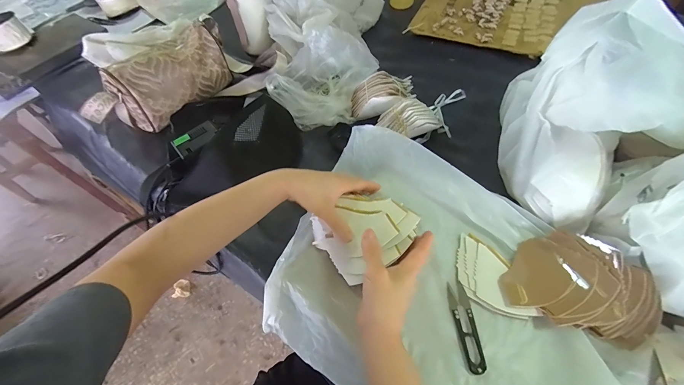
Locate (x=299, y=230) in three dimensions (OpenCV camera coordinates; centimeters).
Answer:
(-6.4, 5.7, 45.1)

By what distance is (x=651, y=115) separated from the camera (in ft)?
1.077

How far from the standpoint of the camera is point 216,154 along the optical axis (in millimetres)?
497

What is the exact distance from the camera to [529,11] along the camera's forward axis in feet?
2.437

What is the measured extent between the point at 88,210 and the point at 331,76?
1.418 meters

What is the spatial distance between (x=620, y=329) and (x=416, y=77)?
0.576m

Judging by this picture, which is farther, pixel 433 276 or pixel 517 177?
pixel 517 177

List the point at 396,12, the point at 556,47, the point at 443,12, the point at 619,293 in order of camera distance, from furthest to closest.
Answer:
the point at 396,12
the point at 443,12
the point at 556,47
the point at 619,293

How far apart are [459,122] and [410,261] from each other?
1.221 feet

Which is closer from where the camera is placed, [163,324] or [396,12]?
[396,12]

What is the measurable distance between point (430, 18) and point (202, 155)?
2.178 ft

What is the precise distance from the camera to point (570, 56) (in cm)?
35.5

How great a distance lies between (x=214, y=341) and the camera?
106.5 cm

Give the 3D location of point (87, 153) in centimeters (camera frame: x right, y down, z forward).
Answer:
(-58.5, -8.9, 68.1)

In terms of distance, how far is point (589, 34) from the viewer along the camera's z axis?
12.96 inches

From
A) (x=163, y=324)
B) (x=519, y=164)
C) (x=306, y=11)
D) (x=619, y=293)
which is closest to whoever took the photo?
(x=619, y=293)

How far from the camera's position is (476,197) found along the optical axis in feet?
1.486

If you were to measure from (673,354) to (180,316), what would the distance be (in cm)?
129.9

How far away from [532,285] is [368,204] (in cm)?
22.9

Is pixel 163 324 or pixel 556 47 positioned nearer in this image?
pixel 556 47

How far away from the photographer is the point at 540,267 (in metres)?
0.383

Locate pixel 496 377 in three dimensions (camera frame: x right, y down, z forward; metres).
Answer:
(0.172, 0.206, 0.331)

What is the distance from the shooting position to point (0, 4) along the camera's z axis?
3.186 feet
